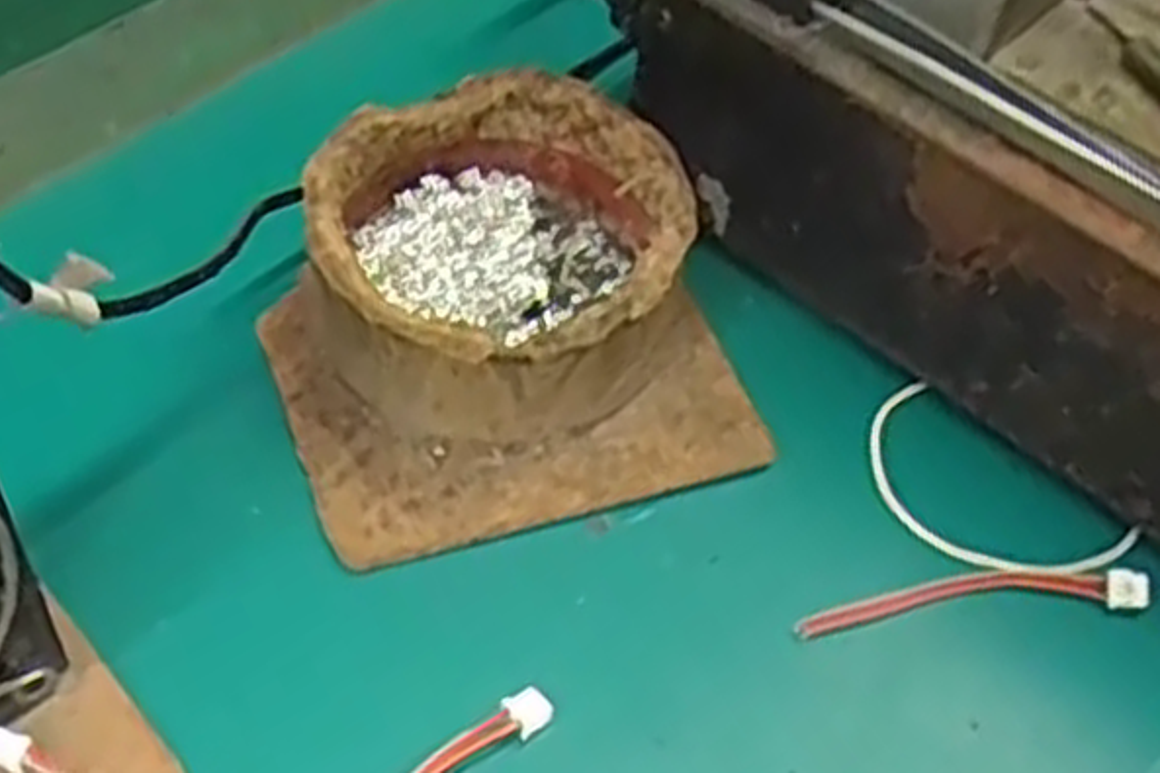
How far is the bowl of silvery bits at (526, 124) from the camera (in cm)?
33.0
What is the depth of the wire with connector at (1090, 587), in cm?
30.3
